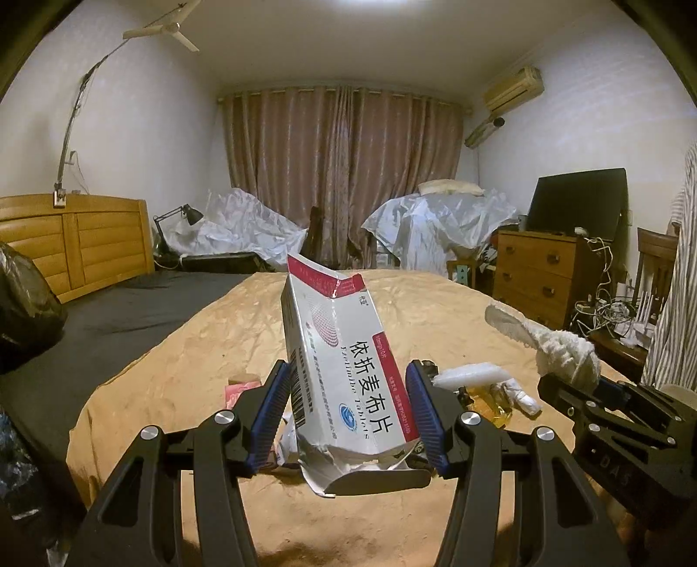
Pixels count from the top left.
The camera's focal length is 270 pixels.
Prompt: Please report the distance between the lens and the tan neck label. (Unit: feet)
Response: Not found.

Prompt: Tell me if the crumpled white-and-red medicine box is beyond 0.65 feet from the camera.
Response: Nope.

